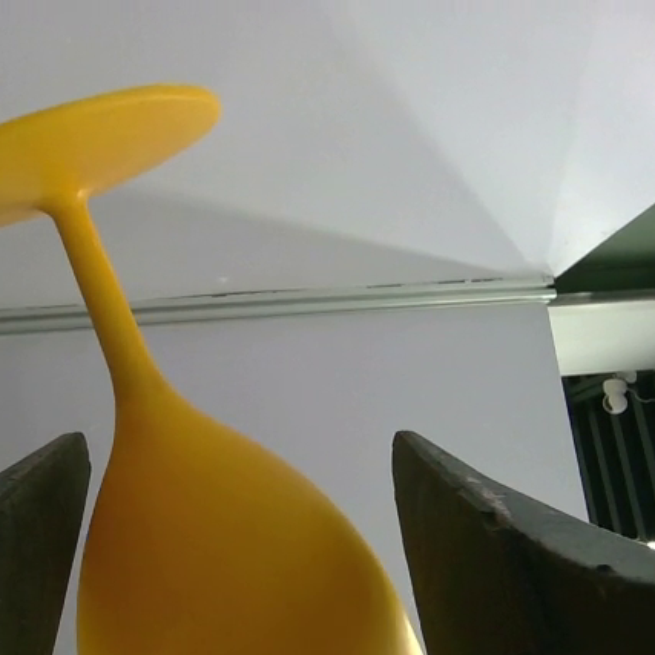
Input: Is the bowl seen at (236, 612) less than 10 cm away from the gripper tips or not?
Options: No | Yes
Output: Yes
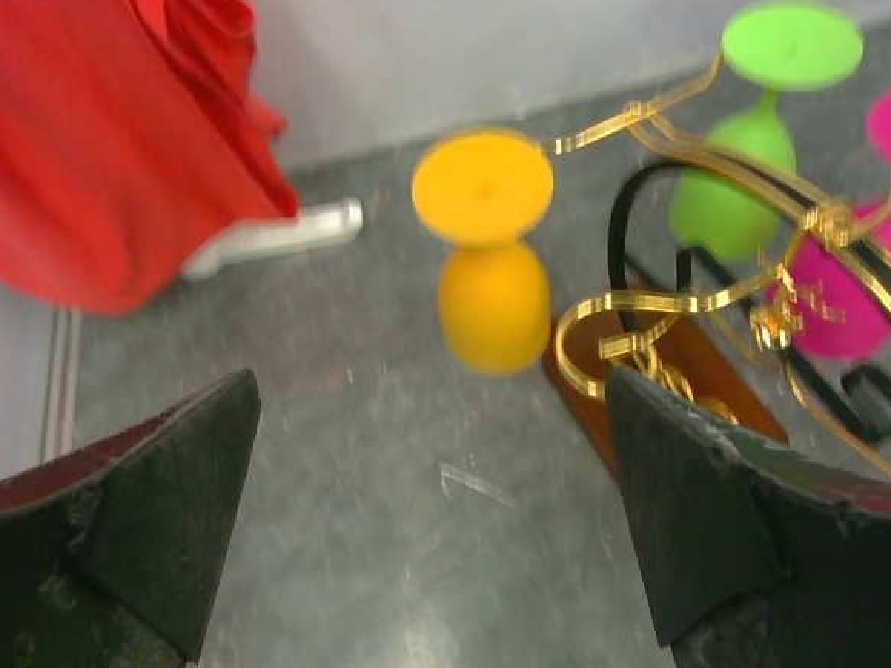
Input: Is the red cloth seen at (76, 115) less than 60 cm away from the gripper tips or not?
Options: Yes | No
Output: Yes
